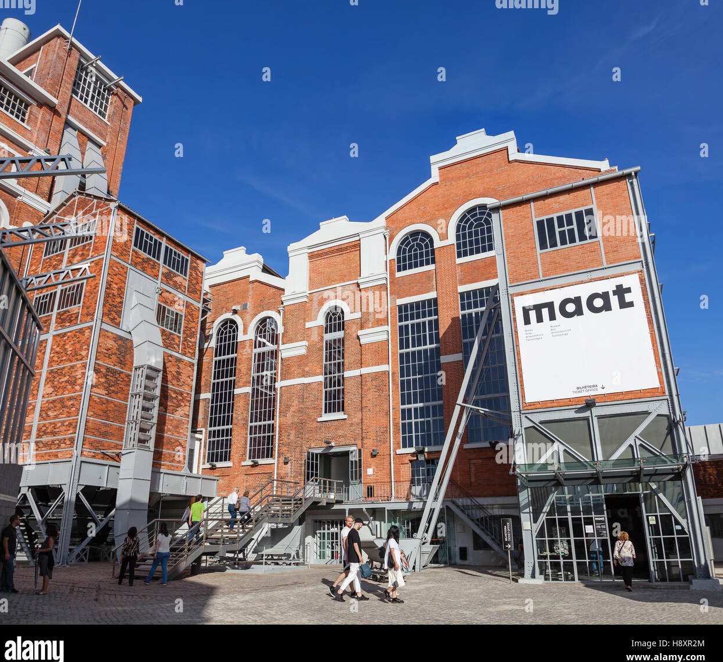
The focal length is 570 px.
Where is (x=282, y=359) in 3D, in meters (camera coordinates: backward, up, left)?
(-30.81, -1.53, 4.28)

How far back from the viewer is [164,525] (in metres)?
15.3

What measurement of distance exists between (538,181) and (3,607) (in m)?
24.6

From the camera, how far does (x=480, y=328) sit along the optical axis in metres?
20.8

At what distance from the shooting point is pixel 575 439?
57.0ft

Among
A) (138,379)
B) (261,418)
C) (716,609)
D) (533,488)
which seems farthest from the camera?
(261,418)

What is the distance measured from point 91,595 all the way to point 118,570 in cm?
647

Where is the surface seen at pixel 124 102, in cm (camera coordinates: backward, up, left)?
(-4092, 1645, 1710)

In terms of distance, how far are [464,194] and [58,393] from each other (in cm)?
2032

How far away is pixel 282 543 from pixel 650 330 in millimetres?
17271

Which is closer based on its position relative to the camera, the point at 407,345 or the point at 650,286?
the point at 650,286

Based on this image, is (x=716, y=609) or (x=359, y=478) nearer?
(x=716, y=609)

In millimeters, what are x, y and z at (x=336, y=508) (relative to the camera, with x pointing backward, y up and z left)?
(-25349, -7852, 1113)

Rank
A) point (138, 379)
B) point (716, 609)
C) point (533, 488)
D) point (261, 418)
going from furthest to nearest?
point (261, 418), point (138, 379), point (533, 488), point (716, 609)

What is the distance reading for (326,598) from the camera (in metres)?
12.4

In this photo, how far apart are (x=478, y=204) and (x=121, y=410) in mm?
18662

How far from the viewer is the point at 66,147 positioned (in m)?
34.5

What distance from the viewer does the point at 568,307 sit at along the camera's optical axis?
18.4 m

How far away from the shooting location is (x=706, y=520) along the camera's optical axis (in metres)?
28.0

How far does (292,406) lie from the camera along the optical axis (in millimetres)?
29452

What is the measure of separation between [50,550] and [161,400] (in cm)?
1501

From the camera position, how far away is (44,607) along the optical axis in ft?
33.4

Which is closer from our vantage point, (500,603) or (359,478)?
(500,603)
